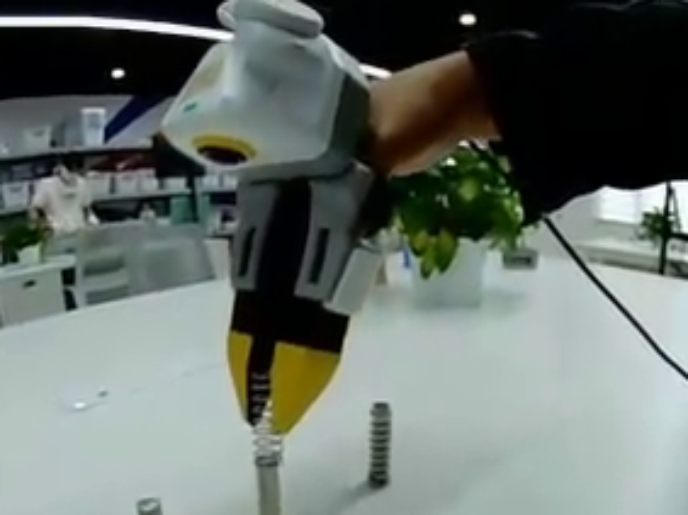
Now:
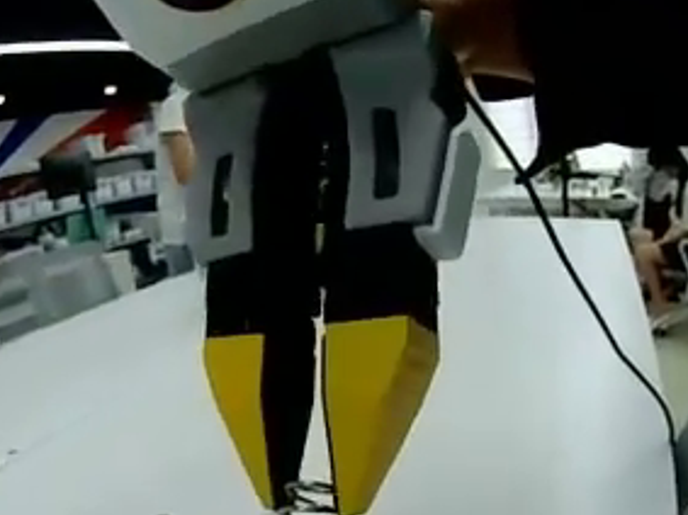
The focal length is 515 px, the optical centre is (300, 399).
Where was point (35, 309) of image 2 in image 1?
[128, 279]
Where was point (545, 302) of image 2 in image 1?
[636, 345]
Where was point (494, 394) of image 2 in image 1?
[581, 416]
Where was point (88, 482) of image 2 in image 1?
[177, 430]
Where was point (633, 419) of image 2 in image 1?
out of view
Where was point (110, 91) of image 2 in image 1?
hidden
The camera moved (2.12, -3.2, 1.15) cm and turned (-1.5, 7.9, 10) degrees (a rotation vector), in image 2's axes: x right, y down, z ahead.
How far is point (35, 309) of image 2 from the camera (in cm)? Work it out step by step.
Match in image 1: (128, 279)
Lens distortion: too large to triangulate
Depth ≈ 263.7 cm
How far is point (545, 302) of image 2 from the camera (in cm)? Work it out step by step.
Match in image 1: (636, 345)
Lens distortion: too large to triangulate
Depth ≈ 69.6 cm
